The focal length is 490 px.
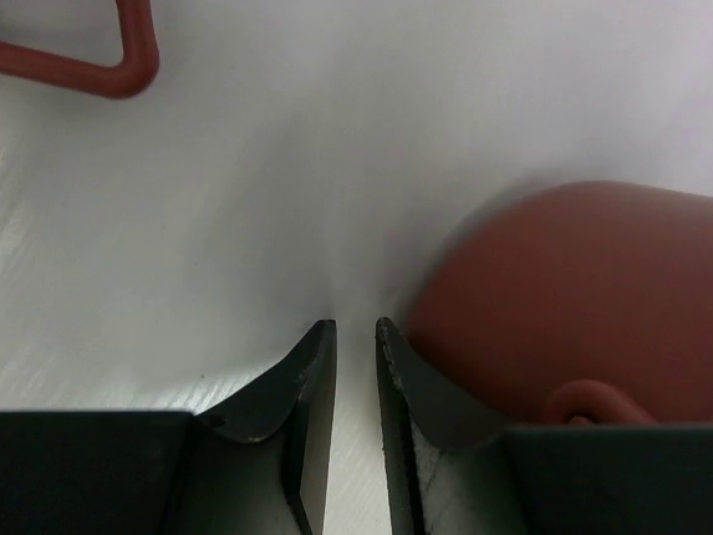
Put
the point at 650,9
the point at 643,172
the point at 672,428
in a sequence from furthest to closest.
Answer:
the point at 643,172, the point at 650,9, the point at 672,428

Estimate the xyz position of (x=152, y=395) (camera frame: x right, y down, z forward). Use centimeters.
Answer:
(-5.5, 3.4, 13.0)

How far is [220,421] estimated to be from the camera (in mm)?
72

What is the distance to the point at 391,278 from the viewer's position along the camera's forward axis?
0.512 feet

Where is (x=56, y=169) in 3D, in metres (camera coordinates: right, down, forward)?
(-0.065, -0.021, 0.103)

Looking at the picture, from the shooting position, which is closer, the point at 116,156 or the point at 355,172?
the point at 116,156

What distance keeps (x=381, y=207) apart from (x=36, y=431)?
0.120 meters

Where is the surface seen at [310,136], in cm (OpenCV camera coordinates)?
(-1.2, -3.5, 12.8)

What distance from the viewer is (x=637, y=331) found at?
0.109m

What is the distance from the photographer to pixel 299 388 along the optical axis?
0.299ft

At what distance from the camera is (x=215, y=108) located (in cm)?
11.5

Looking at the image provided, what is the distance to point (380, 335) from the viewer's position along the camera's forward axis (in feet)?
0.429

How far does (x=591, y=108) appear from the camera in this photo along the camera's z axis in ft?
0.576

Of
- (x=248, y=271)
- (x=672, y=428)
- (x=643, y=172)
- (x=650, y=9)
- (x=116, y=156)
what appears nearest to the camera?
(x=672, y=428)

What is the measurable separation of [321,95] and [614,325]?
0.299 ft

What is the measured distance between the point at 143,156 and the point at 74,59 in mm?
24

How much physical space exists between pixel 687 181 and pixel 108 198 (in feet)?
0.770

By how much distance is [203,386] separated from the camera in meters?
0.136

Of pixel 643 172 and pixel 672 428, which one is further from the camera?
pixel 643 172

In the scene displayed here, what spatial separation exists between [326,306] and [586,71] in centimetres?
12.1

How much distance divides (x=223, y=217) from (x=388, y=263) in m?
0.054

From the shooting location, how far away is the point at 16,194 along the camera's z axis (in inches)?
3.99
